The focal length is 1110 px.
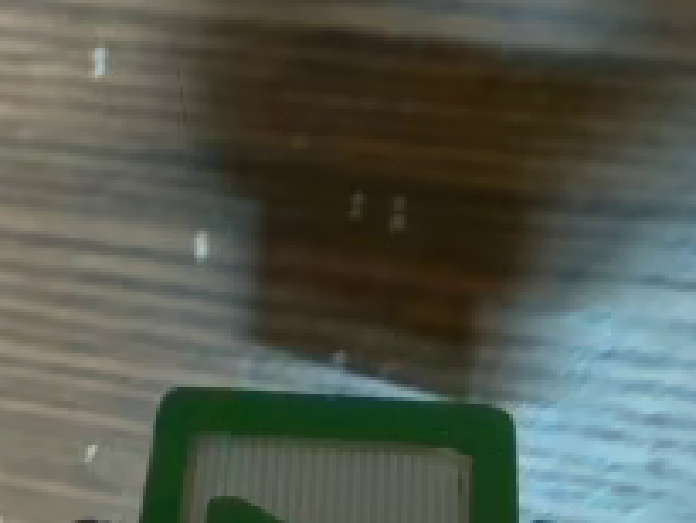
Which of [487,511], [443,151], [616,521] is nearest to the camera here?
[487,511]

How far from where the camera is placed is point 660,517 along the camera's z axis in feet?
0.411

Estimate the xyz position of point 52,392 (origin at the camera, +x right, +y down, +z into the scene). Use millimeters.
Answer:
(-37, 16, 138)

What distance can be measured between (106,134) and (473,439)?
5.2cm

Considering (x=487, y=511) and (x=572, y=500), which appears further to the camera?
(x=572, y=500)

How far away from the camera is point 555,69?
100mm

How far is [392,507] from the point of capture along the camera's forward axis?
0.083 meters

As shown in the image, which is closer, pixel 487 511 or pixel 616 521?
pixel 487 511

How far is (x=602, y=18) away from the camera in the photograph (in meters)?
0.096

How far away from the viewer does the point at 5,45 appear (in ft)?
0.366

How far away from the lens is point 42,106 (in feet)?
0.376

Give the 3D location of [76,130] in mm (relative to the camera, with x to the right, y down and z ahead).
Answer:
(-29, -14, 115)

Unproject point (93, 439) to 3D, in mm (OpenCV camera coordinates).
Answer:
(-33, 23, 141)

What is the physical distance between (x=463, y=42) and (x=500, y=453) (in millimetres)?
37

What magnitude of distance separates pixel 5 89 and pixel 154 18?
0.020 meters

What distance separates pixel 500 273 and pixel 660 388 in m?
0.021

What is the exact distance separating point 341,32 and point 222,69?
13 millimetres

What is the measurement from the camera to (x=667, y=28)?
0.095m

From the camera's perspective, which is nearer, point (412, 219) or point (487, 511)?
point (487, 511)

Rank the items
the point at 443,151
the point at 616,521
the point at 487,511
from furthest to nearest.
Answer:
the point at 616,521, the point at 443,151, the point at 487,511

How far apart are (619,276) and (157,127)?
0.159 ft

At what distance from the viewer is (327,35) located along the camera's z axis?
0.337 ft

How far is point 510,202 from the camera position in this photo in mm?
108
